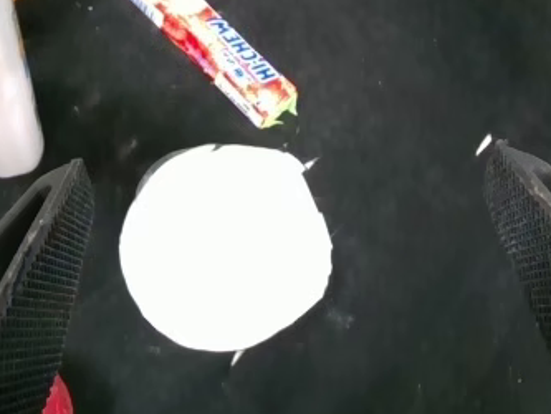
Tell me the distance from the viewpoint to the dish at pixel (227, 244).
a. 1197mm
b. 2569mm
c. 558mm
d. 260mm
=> d.
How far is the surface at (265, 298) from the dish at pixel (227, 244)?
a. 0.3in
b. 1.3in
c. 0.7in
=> b.
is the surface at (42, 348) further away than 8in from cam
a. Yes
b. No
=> b.
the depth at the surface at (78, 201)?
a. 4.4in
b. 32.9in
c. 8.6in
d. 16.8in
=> a.
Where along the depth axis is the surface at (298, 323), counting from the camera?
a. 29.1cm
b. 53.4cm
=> a.
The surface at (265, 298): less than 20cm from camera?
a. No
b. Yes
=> a.
